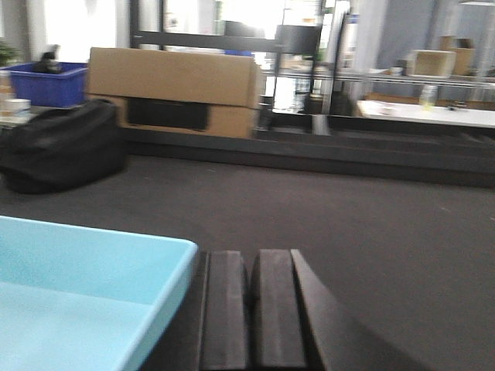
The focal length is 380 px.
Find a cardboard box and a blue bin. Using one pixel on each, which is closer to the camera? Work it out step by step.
Cardboard box: at (224, 83), depth ≈ 99.5 cm
Blue bin: at (47, 89), depth ≈ 157.9 cm
Compare the depths: 99.5 < 157.9
Closer to the camera: cardboard box
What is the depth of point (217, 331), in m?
0.078
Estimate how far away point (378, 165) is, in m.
1.028
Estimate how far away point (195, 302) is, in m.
0.088
